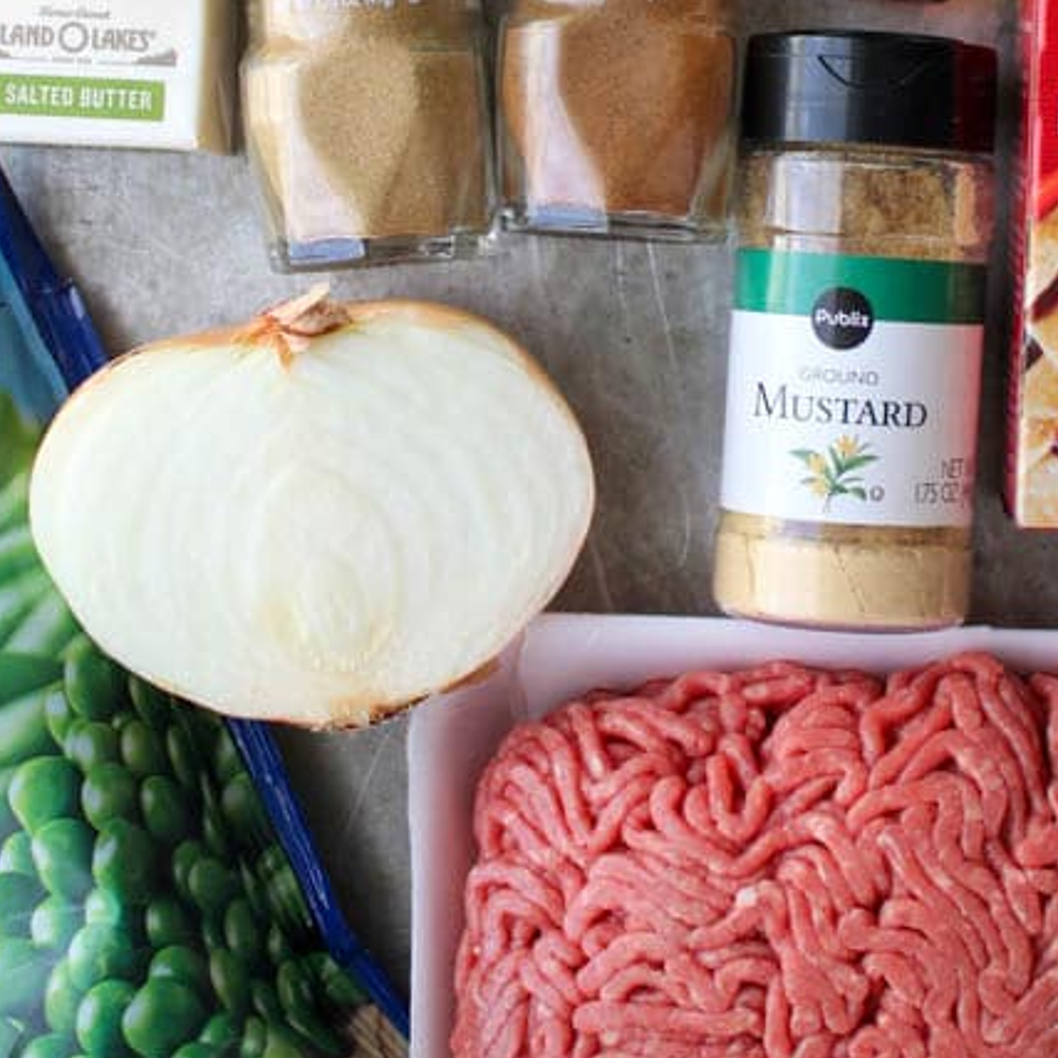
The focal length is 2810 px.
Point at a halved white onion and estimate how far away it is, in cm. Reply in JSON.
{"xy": [315, 506], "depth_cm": 45.9}
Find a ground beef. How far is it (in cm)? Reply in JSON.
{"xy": [952, 1017], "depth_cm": 44.2}
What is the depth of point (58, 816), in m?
0.466
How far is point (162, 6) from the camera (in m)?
0.480
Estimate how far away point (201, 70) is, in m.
0.480
